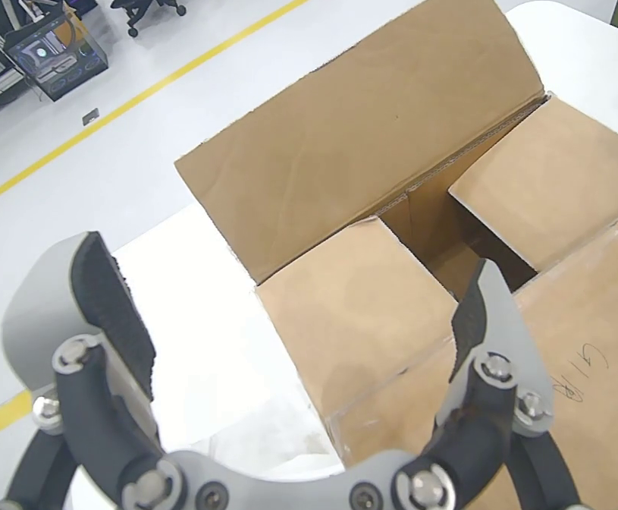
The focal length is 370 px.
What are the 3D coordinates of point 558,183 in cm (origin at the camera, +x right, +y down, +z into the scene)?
(19.0, -5.5, 27.7)

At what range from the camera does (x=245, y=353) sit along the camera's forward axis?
45.2 cm

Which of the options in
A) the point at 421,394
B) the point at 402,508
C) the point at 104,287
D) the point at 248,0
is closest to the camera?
the point at 402,508

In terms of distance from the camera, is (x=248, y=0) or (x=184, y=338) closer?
(x=184, y=338)

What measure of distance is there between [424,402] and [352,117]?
22.1 centimetres

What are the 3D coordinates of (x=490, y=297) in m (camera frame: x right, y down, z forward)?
(0.051, 0.012, 0.103)

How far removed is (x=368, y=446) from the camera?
0.21 metres

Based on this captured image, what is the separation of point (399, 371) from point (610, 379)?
115 mm

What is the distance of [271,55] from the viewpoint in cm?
186.4

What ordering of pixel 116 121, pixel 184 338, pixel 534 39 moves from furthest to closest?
pixel 116 121, pixel 534 39, pixel 184 338

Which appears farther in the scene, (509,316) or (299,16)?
(299,16)

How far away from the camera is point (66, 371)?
0.07 metres

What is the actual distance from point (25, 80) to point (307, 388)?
3.59 m

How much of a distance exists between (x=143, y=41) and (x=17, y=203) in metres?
1.38

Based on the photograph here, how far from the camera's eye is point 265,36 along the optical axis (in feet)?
6.45

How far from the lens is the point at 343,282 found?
279mm

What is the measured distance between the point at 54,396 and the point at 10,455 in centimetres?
160.4

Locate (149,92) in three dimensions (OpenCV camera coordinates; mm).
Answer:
(-931, -947, 2025)

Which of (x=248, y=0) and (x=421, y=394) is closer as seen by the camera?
(x=421, y=394)

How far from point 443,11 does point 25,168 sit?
2518 mm

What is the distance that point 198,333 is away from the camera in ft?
1.59

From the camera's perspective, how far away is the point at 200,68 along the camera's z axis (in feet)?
6.53

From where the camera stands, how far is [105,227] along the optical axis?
5.159 ft
